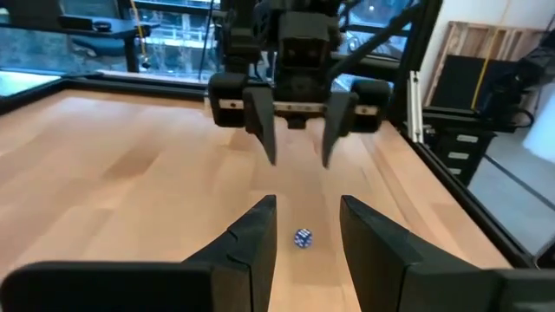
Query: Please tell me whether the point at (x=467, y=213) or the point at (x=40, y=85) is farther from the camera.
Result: point at (x=40, y=85)
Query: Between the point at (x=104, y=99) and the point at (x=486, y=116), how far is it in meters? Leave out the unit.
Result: 0.851
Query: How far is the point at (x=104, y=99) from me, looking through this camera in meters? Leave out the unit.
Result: 0.571
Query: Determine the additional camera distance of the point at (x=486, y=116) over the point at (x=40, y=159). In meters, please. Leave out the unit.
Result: 0.294
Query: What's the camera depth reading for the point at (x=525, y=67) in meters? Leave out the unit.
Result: 0.585
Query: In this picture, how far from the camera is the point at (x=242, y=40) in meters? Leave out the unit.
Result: 0.535
